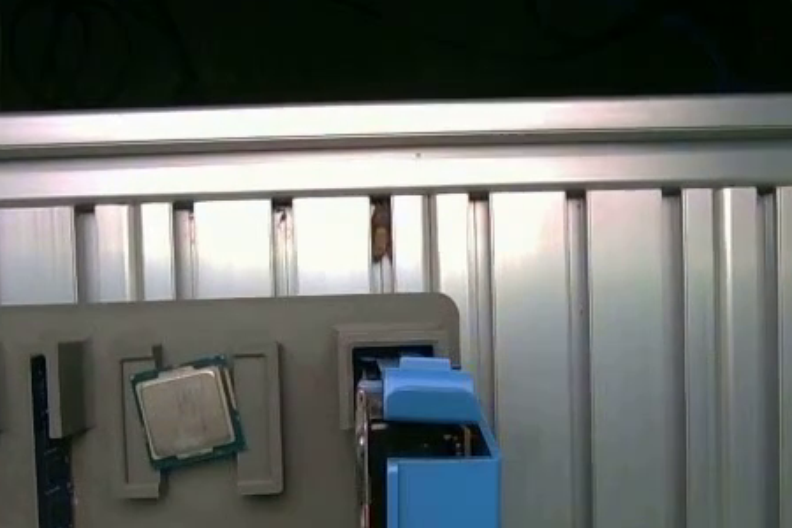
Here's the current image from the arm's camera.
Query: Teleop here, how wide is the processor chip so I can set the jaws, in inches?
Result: About 1.4 inches.
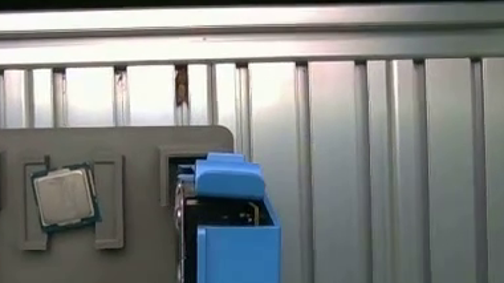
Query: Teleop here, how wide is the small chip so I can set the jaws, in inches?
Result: About 1.4 inches.
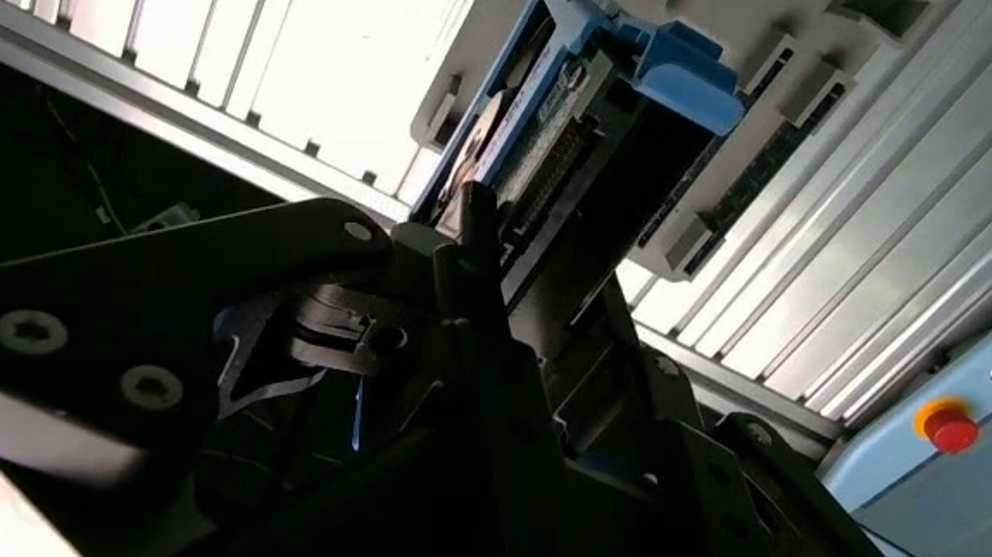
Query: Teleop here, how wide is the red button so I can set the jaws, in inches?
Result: About 1.2 inches.
